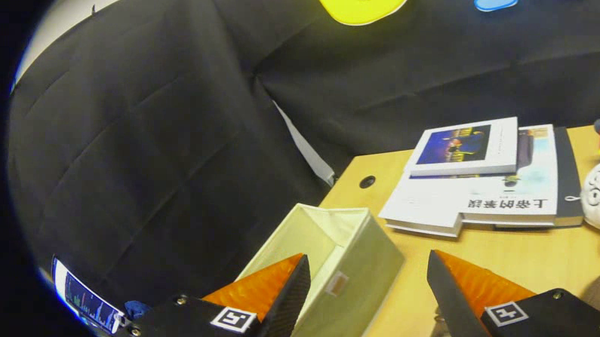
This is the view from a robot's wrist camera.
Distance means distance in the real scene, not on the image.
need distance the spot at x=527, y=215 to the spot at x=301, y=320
Estimated: 351 millimetres.
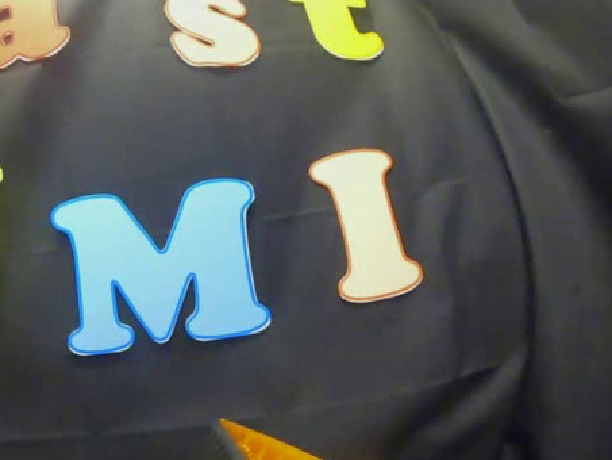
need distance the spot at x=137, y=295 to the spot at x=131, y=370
Estimated: 144 millimetres.
